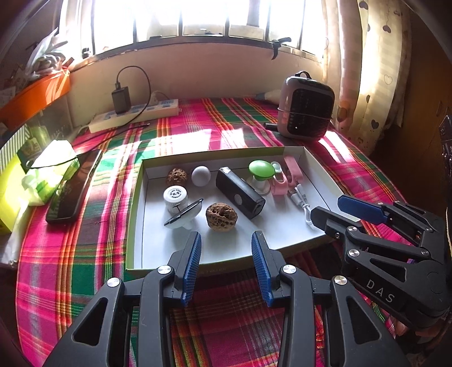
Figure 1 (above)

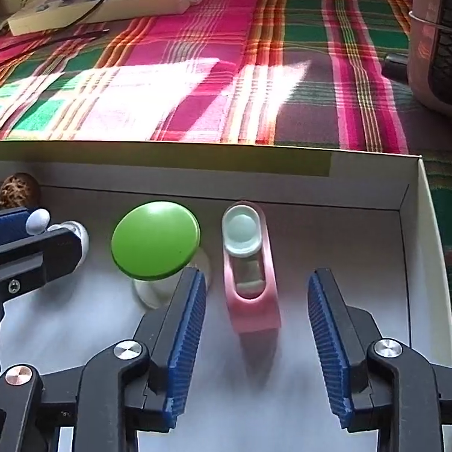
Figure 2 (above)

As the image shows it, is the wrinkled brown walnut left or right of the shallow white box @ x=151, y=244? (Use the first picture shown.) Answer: right
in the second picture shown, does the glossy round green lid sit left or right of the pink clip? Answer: left
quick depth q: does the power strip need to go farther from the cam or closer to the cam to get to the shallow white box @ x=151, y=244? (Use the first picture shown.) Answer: closer
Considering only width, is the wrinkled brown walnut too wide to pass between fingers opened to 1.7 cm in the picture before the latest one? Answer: yes
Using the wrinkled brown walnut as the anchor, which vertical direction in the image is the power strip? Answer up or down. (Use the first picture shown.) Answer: up
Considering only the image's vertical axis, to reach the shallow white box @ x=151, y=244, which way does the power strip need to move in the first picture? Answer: down
